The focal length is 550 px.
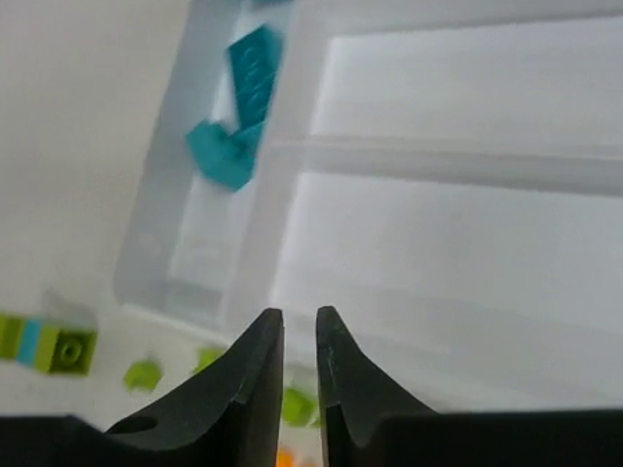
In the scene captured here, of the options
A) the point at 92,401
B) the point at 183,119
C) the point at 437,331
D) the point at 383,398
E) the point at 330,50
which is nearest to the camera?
the point at 383,398

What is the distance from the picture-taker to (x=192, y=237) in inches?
13.63

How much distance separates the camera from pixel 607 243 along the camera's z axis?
0.219 m

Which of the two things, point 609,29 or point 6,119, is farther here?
point 6,119

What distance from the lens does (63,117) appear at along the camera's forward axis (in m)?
0.462

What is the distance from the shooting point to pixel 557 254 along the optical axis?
0.228 meters

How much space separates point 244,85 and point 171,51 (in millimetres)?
114

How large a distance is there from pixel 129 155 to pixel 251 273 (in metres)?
0.174

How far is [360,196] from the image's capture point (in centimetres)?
28.5

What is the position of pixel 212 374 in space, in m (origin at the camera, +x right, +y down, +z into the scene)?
(-0.018, 0.025, 0.097)

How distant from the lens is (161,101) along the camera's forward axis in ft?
1.073

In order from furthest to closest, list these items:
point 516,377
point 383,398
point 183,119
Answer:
1. point 183,119
2. point 516,377
3. point 383,398

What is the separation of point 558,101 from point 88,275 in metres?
0.324

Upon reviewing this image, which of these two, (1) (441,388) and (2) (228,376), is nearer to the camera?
(2) (228,376)

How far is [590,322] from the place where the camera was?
0.216m

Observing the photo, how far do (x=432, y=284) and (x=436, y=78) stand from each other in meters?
0.105

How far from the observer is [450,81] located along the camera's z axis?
273 millimetres

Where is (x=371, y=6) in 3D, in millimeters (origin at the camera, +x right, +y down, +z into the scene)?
(31, -118, 287)

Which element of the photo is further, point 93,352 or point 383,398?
point 93,352

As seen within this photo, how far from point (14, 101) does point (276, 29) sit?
30.3 centimetres

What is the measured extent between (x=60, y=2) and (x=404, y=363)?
1.525ft

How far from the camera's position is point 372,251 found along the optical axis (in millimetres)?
274

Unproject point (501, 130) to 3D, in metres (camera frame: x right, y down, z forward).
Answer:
(0.088, -0.047, 0.253)
